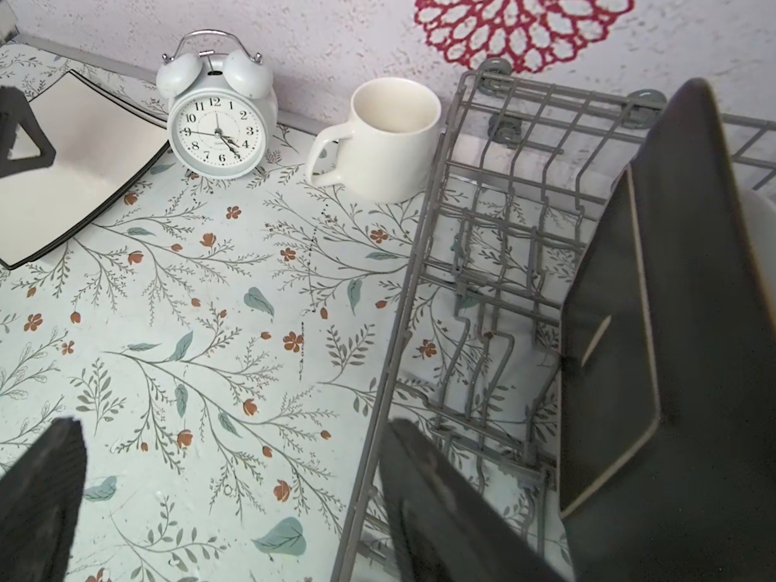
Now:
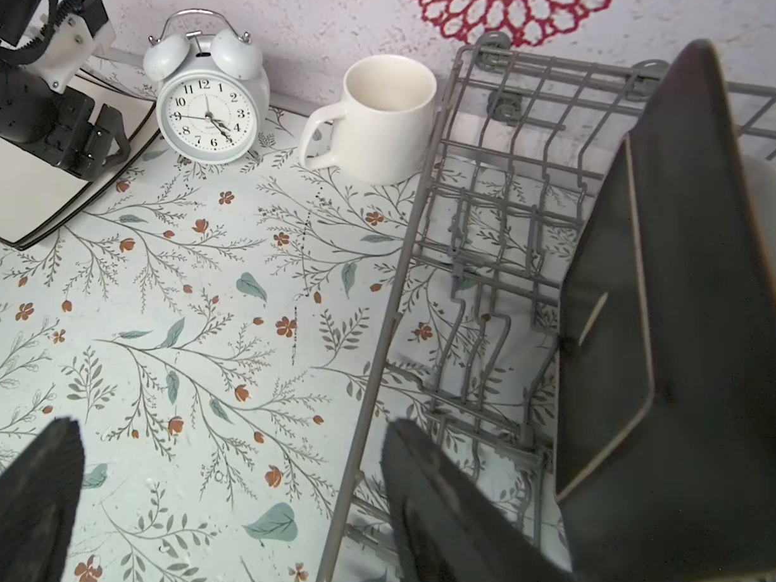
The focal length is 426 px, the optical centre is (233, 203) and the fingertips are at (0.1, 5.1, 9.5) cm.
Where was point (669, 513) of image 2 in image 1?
[677, 531]
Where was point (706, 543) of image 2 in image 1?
[706, 561]
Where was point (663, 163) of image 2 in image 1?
[663, 192]
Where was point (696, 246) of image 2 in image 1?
[698, 273]
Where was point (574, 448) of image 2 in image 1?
[578, 466]
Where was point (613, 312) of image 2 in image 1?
[616, 334]
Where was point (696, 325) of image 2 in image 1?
[700, 350]
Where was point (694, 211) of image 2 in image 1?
[695, 240]
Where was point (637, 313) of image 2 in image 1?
[642, 336]
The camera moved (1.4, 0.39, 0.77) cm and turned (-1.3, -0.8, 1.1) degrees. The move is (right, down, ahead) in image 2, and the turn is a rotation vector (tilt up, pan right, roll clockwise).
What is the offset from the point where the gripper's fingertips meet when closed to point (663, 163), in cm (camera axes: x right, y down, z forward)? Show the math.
Same point in image 1: (663, 192)
Lens distortion: small, but non-square pixels can throw off triangulation
Depth ≈ 18.1 cm
Right of the camera = (x - centre x) × depth / focal length = (663 - 233) × 18.1 / 426 = 18.3 cm
Down from the camera = (y - centre y) × depth / focal length = (163 - 203) × 18.1 / 426 = -1.7 cm
Offset = (right, down, depth) - fingertips = (18.3, -1.7, 18.1) - (0.1, 5.1, 9.5) = (18.2, -6.8, 8.6) cm
Would closing now pinch that exact spot? no
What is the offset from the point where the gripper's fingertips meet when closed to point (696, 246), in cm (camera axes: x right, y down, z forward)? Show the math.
Same point in image 1: (698, 273)
Lens distortion: small
Corrected for the turn = (698, 273) rotated by (1.3, 0.8, -1.1) degrees = (711, 255)
Disparity in x = 711 - 696 = 15 px
Pixels from centre = 711 - 233 = 478 px
Depth = (focal length × move right - pixels from centre × move ahead) / disparity = (426 × 1.4 - 478 × 0.77) / 15 = (596.4 - 368.06) / 15 = 228.34 / 15 = 15.2 cm
Right of the camera ≈ 16.6 cm
Down from the camera ≈ 1.4 cm
Offset = (right, down, depth) - fingertips = (16.6, 1.4, 15.2) - (0.1, 5.1, 9.5) = (16.5, -3.7, 5.7) cm
Would closing now pinch that exact spot? no
